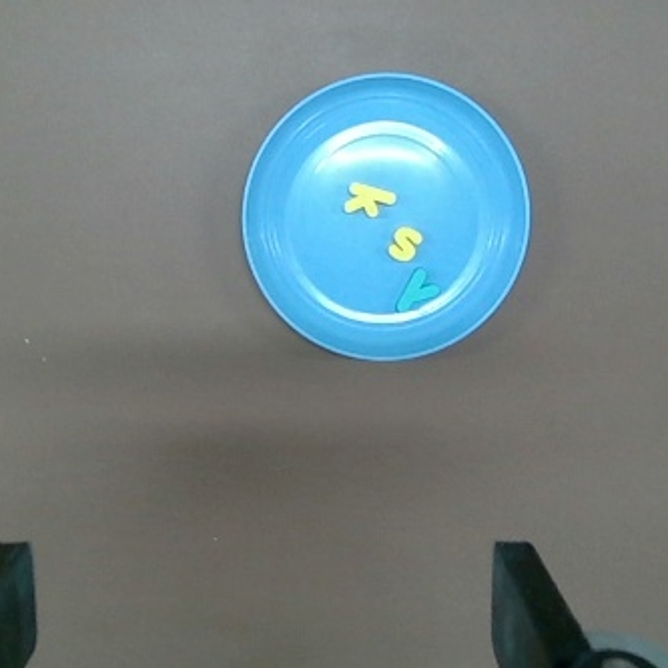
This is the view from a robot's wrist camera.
Prompt: What distance is the blue plate at [386, 211] from the camera at? No need to be exact.
Response: 55 cm

Prompt: Across and up/down, how far is the blue plate at [386, 211] from where the TCP is pointing? No need to be exact.
Response: right: 6 cm; up: 7 cm

